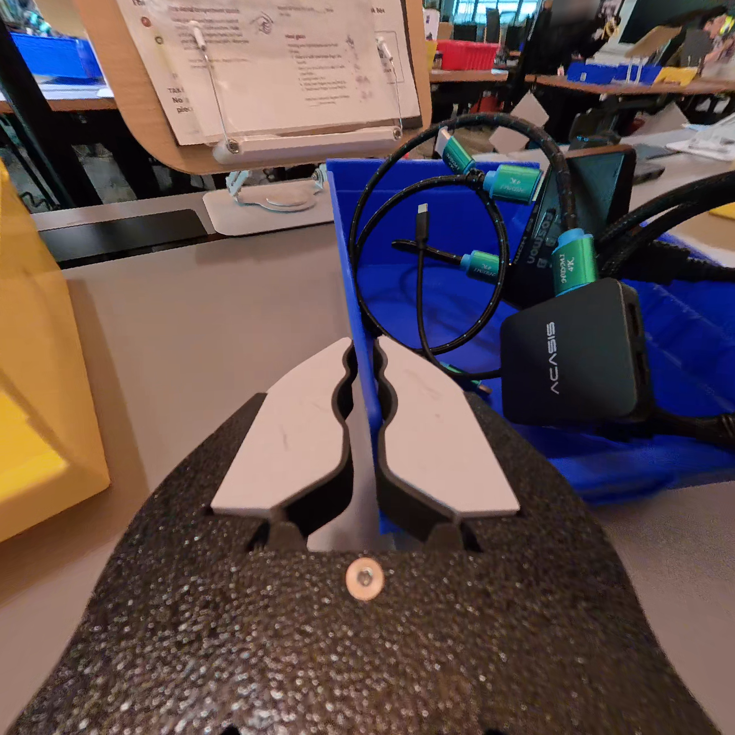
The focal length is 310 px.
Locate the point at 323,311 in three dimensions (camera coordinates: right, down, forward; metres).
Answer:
(-0.043, -0.054, 0.298)

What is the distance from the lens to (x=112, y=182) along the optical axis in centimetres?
241.4

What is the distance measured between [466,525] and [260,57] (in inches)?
16.35

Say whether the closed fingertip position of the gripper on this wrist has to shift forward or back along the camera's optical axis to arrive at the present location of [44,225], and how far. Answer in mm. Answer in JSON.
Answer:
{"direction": "forward", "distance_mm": 248}

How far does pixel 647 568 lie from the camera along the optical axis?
0.162 m

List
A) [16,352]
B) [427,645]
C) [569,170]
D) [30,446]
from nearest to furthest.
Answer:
1. [427,645]
2. [16,352]
3. [569,170]
4. [30,446]

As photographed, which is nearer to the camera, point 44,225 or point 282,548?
point 282,548

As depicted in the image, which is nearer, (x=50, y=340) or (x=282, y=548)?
(x=282, y=548)

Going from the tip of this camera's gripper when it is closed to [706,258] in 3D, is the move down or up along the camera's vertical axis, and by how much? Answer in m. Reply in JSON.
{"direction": "up", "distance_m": 0.057}

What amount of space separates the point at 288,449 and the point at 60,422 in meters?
0.138

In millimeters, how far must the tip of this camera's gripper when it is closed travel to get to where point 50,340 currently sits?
186

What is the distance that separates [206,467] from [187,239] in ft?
1.342

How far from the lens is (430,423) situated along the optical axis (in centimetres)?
8.3

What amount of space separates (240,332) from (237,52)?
0.258m

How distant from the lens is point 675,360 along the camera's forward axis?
0.688 feet

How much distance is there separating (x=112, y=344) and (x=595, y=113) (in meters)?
0.990

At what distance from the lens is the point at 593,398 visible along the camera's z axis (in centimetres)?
12.4

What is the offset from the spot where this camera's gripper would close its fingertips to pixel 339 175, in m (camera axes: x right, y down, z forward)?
(-0.025, -0.163, 0.137)

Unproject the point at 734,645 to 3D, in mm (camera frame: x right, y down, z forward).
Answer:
(169, 128, 142)

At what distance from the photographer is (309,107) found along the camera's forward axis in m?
0.316

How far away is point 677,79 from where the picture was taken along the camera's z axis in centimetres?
282.1

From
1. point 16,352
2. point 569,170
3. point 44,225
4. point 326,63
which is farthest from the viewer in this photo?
point 44,225

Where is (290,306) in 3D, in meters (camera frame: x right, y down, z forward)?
(-0.075, -0.060, 0.301)

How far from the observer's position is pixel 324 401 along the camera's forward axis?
0.296 feet

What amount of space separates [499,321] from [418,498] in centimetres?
25.7

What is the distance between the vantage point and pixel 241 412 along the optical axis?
3.41 inches

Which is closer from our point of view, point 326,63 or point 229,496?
point 229,496
